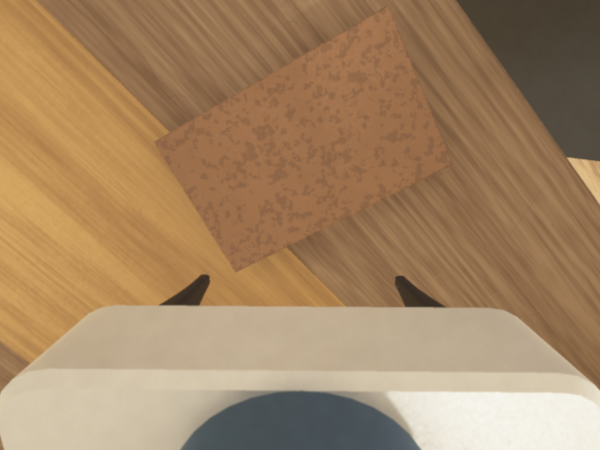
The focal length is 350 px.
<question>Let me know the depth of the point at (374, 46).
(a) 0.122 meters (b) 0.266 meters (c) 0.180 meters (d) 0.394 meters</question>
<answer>c</answer>
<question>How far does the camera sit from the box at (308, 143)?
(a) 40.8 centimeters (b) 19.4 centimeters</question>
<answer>b</answer>
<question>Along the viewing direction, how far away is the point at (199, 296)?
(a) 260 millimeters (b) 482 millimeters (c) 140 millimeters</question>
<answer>c</answer>
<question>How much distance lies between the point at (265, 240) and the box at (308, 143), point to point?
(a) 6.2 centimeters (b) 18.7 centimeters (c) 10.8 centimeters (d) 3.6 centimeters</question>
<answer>a</answer>
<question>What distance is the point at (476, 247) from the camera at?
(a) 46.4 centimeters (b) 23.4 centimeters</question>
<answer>b</answer>
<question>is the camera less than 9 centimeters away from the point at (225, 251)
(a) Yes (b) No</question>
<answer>b</answer>
